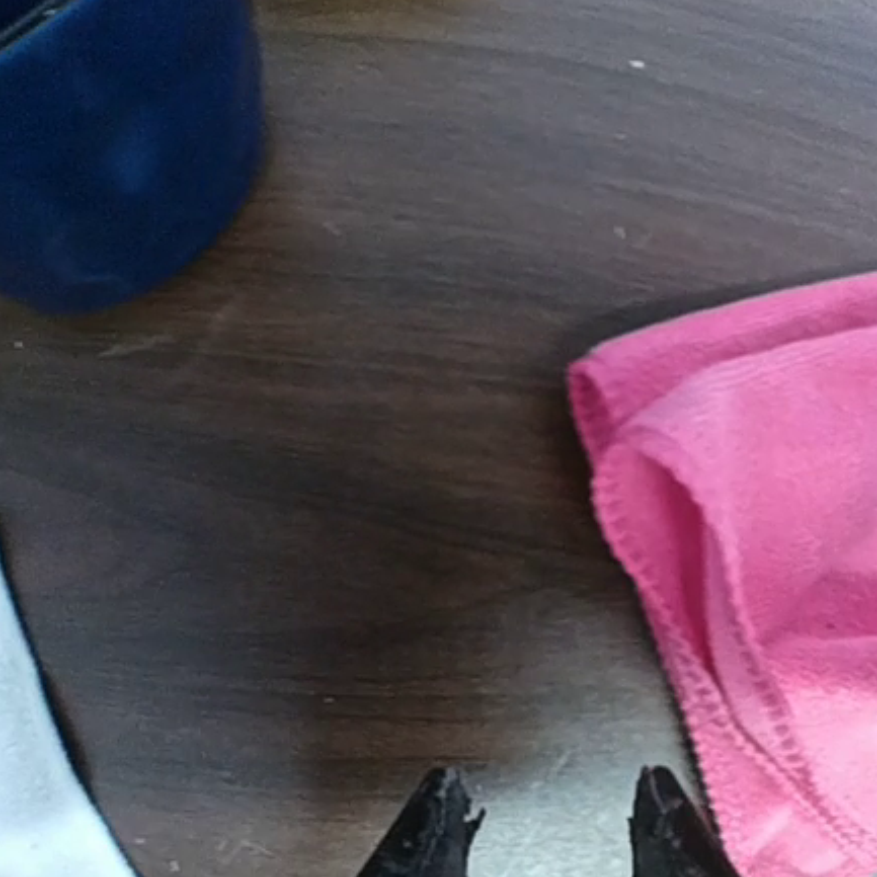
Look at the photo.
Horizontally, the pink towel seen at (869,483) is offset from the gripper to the right.
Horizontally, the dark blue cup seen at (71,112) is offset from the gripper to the left.
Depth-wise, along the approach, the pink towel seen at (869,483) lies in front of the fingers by 4.4 cm.
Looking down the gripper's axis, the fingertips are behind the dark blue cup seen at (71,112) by 1.7 cm.
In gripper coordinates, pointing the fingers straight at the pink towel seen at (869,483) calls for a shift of 6.1 cm right and 3.1 cm up.
